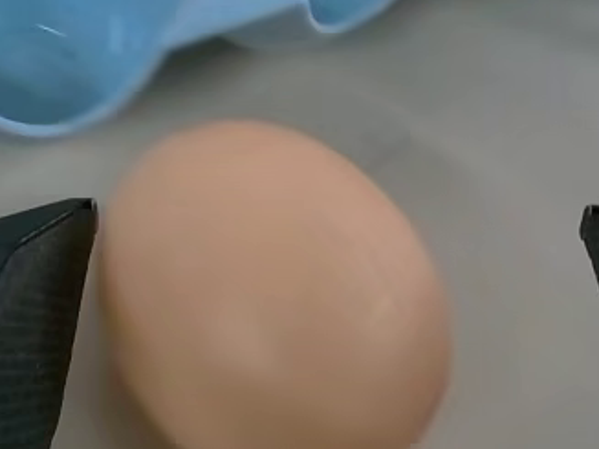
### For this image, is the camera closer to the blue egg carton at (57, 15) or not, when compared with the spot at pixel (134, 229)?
No

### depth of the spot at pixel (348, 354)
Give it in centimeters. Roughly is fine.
About 8 cm

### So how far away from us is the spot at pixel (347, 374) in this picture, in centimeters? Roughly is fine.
About 8 cm

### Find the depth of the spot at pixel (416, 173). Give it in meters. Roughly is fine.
About 0.13 m

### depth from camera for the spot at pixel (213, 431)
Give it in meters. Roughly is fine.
About 0.08 m

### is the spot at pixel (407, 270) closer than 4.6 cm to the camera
No

